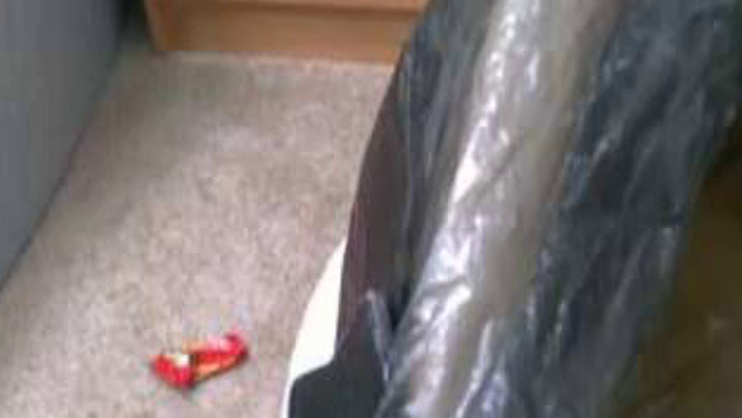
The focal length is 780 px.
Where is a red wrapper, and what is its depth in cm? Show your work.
Pixel: (200, 360)
Opposite edges: (157, 377), (249, 348)
Apparent size = sqrt((249 - 157)**2 + (377 - 348)**2) = 96 px
True size ~ 8.2 cm
Depth = focal length * true size / apparent size = 780 * 8.2 / 96 = 66.6 cm
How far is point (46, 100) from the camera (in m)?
0.808
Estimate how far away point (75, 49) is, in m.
0.854
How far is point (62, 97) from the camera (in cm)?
83.6
